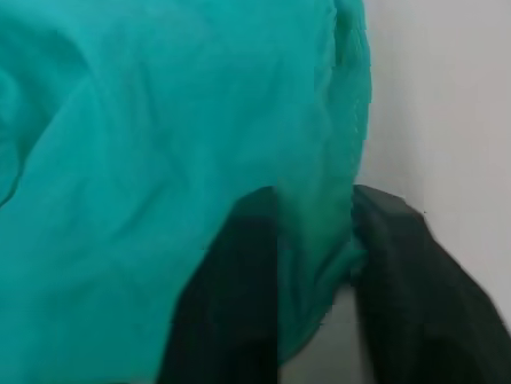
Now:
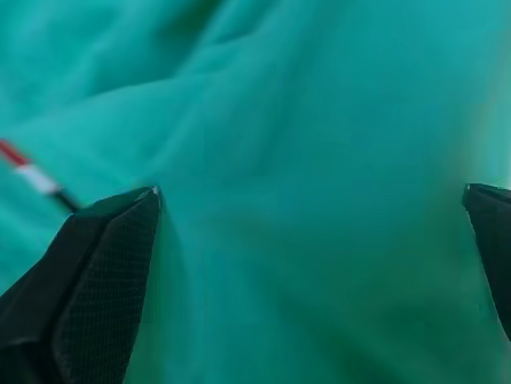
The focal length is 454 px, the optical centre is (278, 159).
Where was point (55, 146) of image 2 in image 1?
out of view
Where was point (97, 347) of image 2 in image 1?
on the gripper
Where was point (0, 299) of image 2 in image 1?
on the gripper
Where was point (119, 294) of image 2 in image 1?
on the gripper
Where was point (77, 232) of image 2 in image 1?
on the gripper
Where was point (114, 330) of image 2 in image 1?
on the gripper
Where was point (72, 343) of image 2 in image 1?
on the gripper
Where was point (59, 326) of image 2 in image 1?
on the gripper
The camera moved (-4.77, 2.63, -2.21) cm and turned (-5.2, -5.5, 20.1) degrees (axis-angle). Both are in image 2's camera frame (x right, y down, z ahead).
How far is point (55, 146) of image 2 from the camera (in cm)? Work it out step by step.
Match in image 1: out of view, so can't triangulate
Estimated depth ~ 11.8 cm
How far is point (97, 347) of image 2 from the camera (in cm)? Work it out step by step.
Match in image 1: it moves with the camera, so can't triangulate
Estimated depth ~ 6.9 cm
